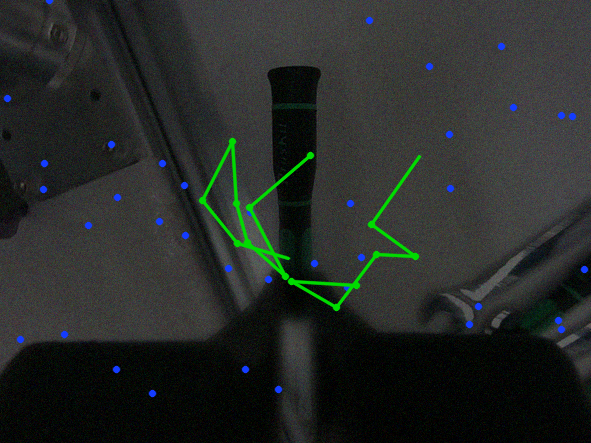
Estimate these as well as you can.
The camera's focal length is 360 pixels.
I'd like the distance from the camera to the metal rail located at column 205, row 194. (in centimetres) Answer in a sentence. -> Relative to the camera, the metal rail located at column 205, row 194 sits at a depth of 21.3 centimetres.
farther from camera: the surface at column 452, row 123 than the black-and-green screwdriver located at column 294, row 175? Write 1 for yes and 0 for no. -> 1
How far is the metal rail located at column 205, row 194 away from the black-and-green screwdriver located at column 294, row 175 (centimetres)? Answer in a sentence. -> The segment joining the metal rail located at column 205, row 194 and the black-and-green screwdriver located at column 294, row 175 has a length of 9.8 centimetres.
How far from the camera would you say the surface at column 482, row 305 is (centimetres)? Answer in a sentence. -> Measured from the camera, the surface at column 482, row 305 is 20.4 centimetres away.
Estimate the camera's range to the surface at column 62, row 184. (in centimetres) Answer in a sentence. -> The distance from the camera to the surface at column 62, row 184 is 20.4 centimetres.
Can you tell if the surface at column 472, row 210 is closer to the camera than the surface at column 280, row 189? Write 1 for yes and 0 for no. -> 0
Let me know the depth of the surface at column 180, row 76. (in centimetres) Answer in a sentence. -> The camera is separated from the surface at column 180, row 76 by 20.1 centimetres.
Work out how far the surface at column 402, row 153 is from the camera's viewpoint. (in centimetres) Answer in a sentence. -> Measured from the camera, the surface at column 402, row 153 is 19.4 centimetres away.
